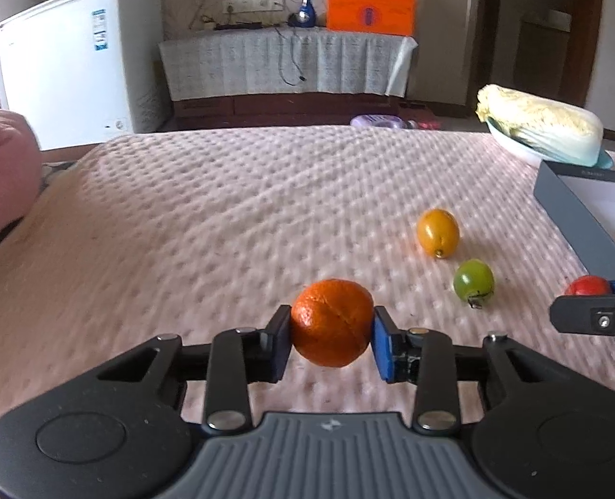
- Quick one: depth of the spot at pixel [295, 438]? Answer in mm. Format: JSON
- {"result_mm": 56}
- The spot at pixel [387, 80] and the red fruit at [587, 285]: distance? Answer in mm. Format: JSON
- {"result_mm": 1645}
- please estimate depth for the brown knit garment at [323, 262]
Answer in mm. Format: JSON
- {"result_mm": null}
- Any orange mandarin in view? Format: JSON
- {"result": true}
